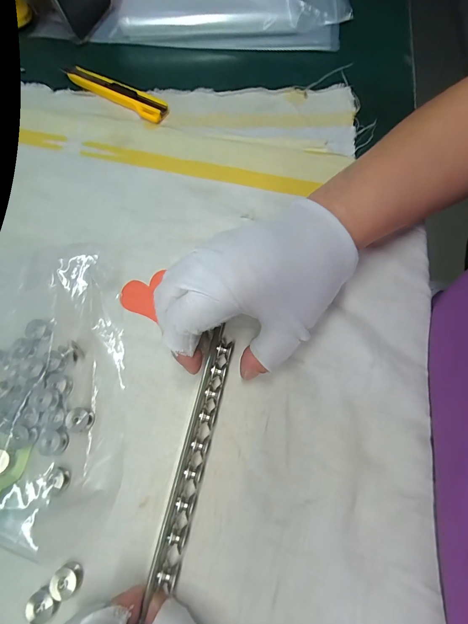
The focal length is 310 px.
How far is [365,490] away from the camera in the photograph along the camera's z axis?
0.616 feet

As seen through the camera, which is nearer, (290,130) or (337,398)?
(337,398)

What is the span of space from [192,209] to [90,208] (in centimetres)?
8.8

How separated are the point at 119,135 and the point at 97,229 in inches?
4.19

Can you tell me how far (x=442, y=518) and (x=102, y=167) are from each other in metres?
0.360

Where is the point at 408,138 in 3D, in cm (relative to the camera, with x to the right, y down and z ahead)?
(12.6, -12.6, 22.6)

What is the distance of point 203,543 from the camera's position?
18.3 centimetres

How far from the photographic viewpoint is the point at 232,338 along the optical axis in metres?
0.226

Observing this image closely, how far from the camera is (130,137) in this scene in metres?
0.295

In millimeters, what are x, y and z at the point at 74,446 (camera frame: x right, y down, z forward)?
(-104, 88, 204)

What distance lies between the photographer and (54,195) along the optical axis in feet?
0.892

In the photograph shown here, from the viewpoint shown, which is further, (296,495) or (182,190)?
(182,190)

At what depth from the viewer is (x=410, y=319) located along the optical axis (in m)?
0.227

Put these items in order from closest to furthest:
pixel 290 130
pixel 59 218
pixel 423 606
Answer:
1. pixel 423 606
2. pixel 59 218
3. pixel 290 130

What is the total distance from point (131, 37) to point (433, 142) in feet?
1.083

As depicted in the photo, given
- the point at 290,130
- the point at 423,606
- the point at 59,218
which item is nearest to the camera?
the point at 423,606

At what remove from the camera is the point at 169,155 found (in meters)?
0.285

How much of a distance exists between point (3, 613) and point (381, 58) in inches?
21.32

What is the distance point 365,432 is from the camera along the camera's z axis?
0.199 metres

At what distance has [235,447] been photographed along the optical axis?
0.657 feet

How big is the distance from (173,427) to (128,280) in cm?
11.4

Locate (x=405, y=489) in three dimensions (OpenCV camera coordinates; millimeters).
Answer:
(103, 107, 187)

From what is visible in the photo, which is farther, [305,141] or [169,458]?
[305,141]
